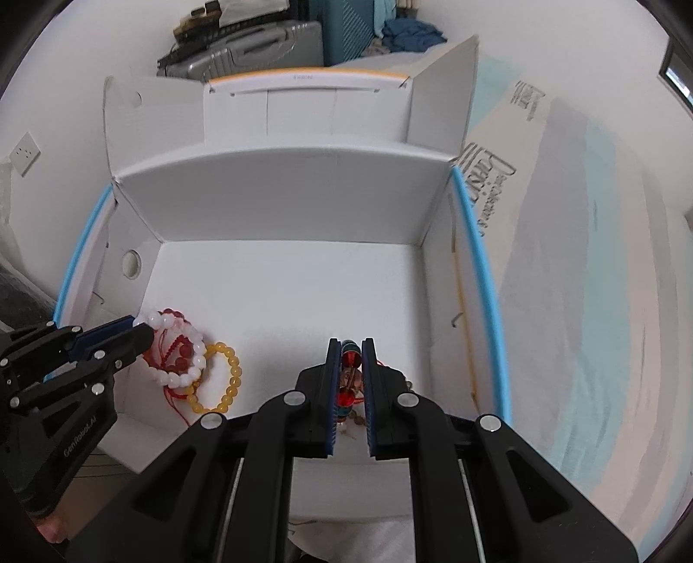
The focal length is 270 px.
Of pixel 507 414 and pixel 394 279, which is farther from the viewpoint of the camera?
pixel 394 279

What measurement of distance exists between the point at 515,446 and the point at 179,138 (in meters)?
0.452

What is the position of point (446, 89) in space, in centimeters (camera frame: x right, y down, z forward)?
(9.1, -18.9, 20.1)

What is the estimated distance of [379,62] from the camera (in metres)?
0.588

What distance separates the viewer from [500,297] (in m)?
0.269

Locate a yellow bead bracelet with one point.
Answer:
(223,376)

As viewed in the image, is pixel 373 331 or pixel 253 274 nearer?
pixel 373 331

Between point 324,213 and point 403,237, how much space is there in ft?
0.288

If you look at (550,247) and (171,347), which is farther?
(550,247)

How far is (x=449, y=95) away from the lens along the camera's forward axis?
195 mm

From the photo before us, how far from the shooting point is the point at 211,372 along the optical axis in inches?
8.67

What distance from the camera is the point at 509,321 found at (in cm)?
25.7

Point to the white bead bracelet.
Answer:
[182,346]

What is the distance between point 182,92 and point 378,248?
1.219 ft

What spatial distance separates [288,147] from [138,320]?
0.165 meters

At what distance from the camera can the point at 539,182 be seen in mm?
383

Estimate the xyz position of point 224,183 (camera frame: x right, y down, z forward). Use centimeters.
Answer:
(-11.7, -8.9, 20.9)

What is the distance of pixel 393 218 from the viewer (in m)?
0.253

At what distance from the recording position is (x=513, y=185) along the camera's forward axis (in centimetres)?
36.9

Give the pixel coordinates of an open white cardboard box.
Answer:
[282, 208]
